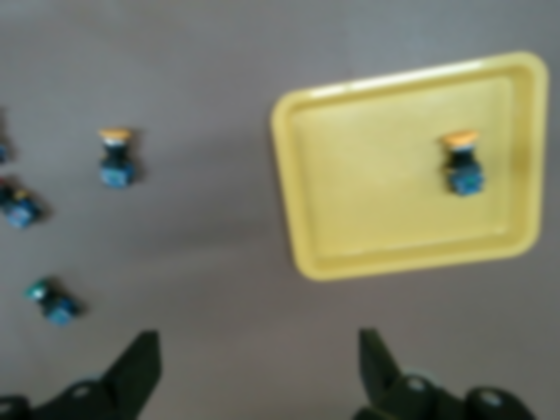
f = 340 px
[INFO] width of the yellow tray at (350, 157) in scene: 13.2 inches
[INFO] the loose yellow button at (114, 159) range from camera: 17.9 inches
